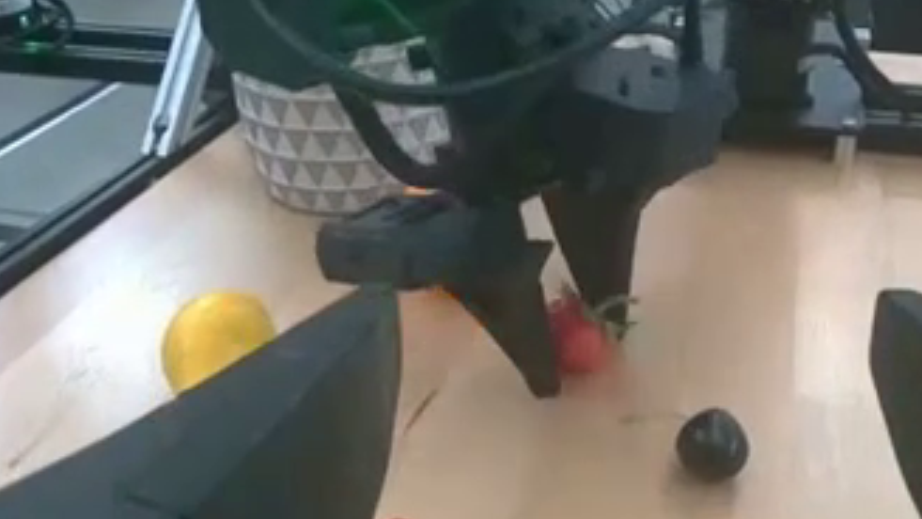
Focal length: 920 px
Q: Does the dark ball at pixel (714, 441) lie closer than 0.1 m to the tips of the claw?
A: Nope.
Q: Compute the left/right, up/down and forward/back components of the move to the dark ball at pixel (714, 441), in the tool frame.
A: Right: 0.045 m, down: 0.142 m, forward: 0.179 m.
